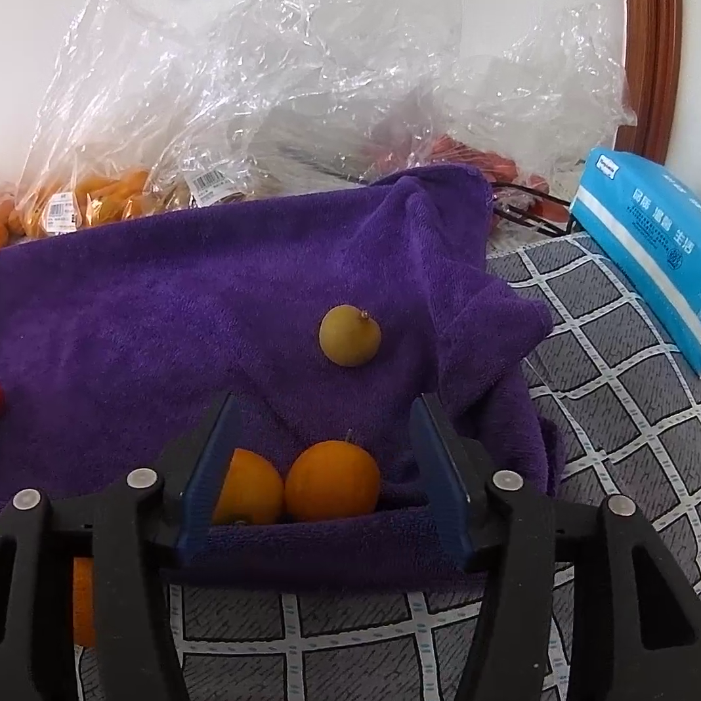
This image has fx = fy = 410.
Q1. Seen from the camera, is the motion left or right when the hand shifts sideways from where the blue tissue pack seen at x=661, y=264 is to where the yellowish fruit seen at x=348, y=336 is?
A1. left

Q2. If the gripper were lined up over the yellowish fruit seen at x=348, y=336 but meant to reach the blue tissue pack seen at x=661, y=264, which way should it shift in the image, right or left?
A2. right

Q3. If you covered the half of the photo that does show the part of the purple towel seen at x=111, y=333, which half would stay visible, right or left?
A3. right

